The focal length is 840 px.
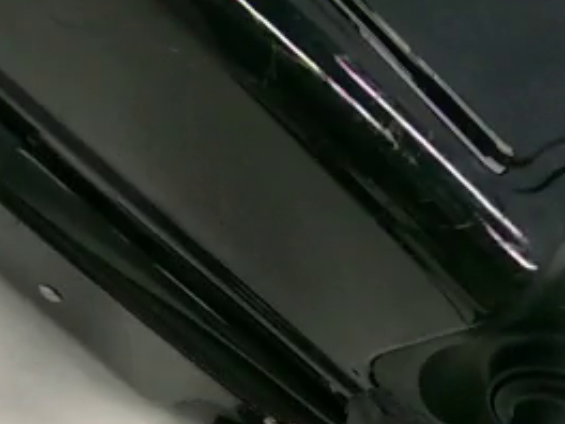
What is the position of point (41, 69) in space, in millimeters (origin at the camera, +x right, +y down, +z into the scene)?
(-62, -36, 214)

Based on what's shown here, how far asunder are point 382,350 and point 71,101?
0.106 metres

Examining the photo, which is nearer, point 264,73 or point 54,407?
point 264,73

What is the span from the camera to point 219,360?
26.3 centimetres

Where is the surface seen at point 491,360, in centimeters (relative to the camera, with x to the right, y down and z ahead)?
(5.3, 3.8, 21.8)

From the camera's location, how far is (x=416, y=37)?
0.649ft

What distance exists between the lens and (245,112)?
0.625 feet

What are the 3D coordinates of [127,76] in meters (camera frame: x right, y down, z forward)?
(-0.037, -0.032, 0.200)

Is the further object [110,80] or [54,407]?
[54,407]

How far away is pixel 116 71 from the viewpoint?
0.201 m

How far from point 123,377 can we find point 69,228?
0.146m

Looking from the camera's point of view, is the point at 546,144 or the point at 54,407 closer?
the point at 546,144

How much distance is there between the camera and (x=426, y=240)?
0.197 m

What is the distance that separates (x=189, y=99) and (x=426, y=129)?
0.177ft

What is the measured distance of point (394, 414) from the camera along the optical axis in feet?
0.414

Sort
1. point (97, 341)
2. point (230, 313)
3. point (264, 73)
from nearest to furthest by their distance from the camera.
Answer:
point (264, 73) → point (230, 313) → point (97, 341)

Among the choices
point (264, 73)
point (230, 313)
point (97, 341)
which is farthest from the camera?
point (97, 341)

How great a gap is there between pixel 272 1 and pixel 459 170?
0.182 ft

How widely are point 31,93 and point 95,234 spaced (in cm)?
4.6

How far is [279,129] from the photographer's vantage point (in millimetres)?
190

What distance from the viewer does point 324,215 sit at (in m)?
0.204

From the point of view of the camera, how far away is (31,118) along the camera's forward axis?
0.230 m

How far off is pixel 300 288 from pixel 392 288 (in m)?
0.029
